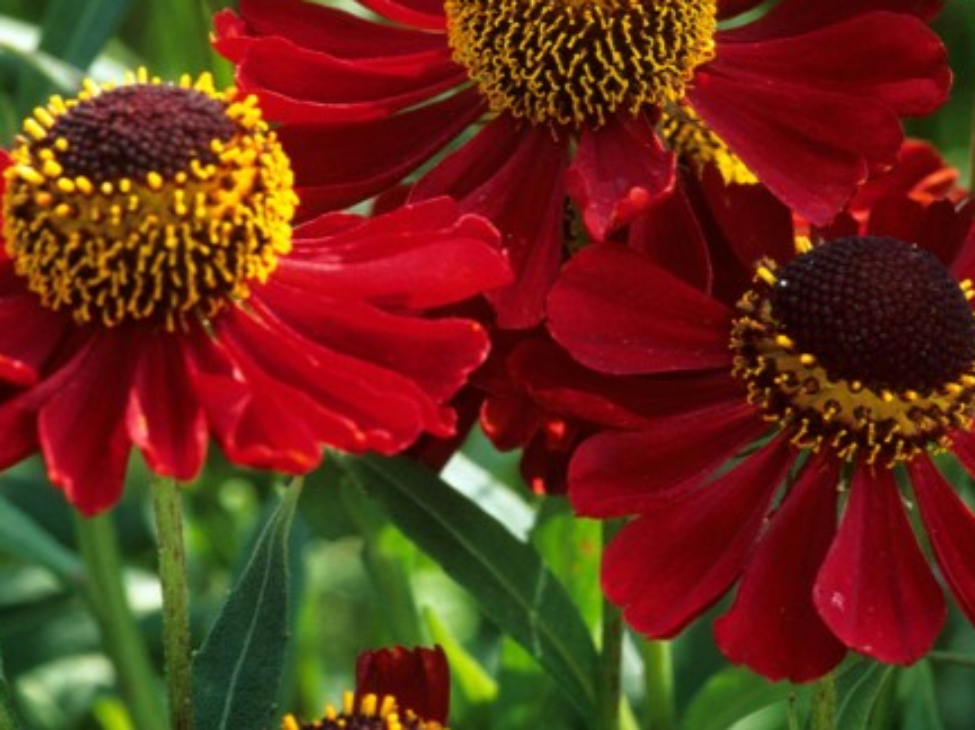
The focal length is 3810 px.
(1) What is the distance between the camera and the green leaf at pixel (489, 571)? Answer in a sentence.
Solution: It's about 28 centimeters away.
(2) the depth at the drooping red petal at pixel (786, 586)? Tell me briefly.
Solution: Looks like 26 centimeters.
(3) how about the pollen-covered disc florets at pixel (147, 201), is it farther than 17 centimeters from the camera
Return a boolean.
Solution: true
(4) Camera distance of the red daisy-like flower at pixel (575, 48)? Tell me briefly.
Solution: Roughly 28 centimeters.
